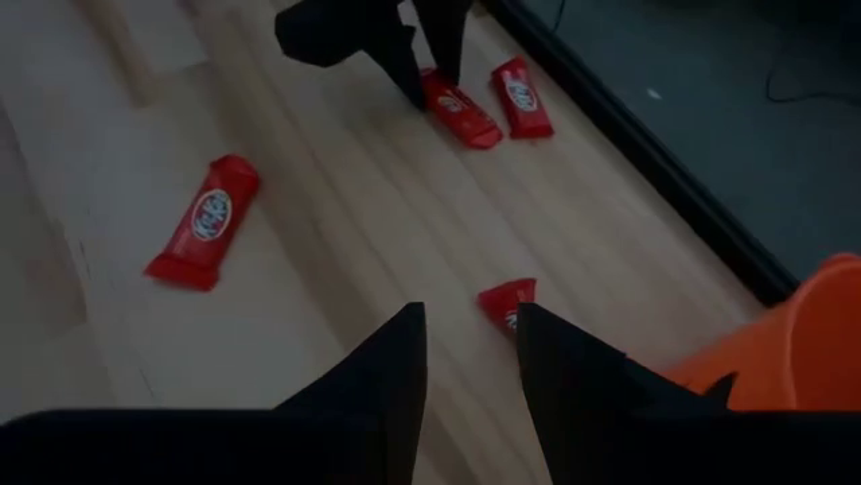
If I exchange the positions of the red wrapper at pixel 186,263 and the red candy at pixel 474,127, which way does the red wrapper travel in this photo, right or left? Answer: right
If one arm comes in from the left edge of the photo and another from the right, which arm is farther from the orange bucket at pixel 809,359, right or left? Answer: left
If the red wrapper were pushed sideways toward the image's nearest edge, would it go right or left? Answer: left
